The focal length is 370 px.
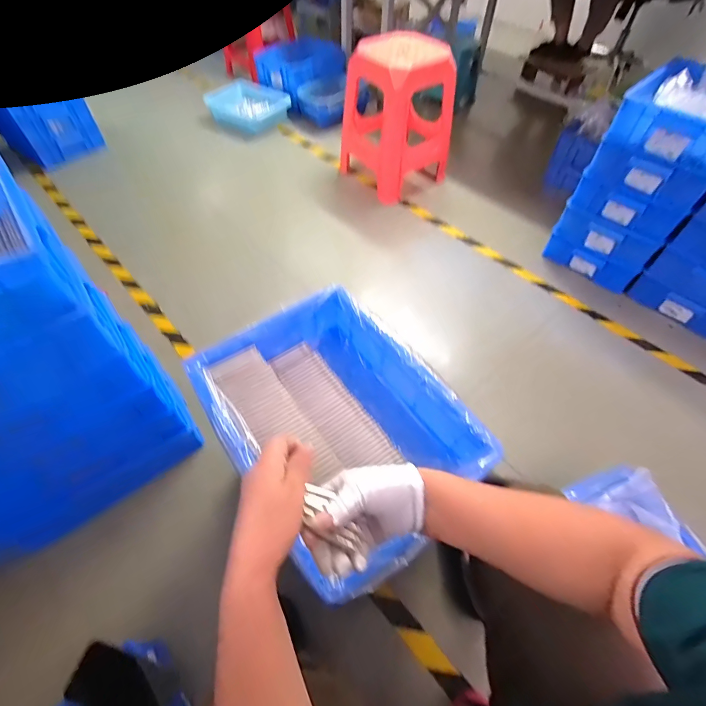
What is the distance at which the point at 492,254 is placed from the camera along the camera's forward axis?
1.35m

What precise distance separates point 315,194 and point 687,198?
124.1cm

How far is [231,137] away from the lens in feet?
6.33

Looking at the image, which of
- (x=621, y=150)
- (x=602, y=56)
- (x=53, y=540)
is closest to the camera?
(x=53, y=540)

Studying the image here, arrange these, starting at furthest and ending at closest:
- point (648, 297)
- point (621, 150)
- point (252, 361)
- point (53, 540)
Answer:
point (648, 297) → point (621, 150) → point (53, 540) → point (252, 361)

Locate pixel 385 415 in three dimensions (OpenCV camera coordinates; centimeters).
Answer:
(6.0, 11.5, 68.2)

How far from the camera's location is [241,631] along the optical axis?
283 millimetres

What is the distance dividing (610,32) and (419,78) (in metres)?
1.40

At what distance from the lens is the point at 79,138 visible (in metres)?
1.62

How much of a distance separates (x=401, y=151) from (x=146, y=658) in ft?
5.12

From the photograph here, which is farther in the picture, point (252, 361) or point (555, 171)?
point (555, 171)

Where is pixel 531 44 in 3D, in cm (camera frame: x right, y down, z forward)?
(94.7, -163.7, 197.3)

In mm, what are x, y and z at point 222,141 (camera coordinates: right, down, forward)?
(-696, -1128, 1980)

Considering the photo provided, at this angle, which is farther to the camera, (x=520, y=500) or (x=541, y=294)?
(x=541, y=294)

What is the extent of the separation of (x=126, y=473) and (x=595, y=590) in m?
0.85

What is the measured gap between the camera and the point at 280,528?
0.33 metres

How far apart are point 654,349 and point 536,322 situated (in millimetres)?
330

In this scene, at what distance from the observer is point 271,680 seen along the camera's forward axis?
11.01 inches

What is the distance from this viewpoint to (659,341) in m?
1.18

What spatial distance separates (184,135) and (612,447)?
2344 mm

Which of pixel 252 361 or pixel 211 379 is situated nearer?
pixel 211 379

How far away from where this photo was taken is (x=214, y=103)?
183.0cm

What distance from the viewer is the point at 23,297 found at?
474 millimetres
